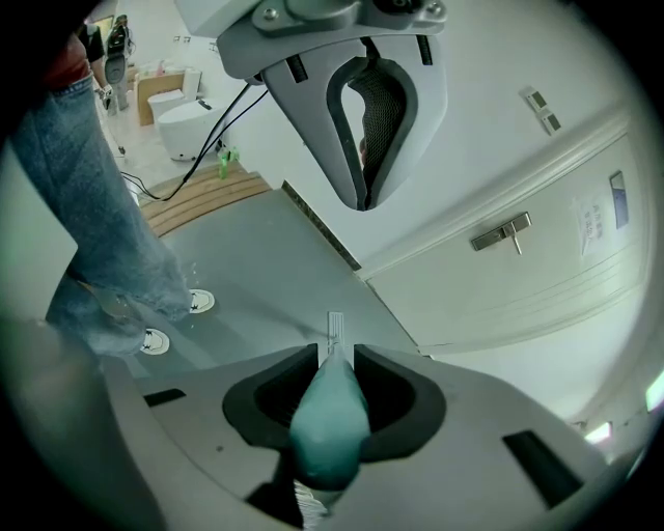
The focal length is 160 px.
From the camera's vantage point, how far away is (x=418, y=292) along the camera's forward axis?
3.864ft

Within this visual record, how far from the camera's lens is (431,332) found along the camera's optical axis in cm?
129.9

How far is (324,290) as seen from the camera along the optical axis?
3.859 feet

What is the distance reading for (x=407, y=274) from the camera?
3.786 ft

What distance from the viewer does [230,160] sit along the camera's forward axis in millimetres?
1434

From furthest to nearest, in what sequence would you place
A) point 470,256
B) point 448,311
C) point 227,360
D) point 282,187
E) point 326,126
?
point 282,187 → point 448,311 → point 470,256 → point 227,360 → point 326,126

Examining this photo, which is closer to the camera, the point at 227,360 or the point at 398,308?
the point at 227,360

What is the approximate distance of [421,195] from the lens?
816 millimetres

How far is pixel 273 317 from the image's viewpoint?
0.907 m

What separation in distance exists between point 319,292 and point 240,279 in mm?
550

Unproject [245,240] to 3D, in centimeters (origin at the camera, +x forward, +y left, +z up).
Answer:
(99.3, 60.7, 17.3)

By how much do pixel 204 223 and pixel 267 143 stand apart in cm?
91.5

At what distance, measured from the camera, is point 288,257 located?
1.123 metres

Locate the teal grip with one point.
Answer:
(330, 415)

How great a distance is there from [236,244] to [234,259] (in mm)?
115

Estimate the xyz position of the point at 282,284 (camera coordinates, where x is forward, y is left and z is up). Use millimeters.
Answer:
(1021, 341, -132)

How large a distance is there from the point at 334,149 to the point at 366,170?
31 mm

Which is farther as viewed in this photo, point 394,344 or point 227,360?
point 394,344
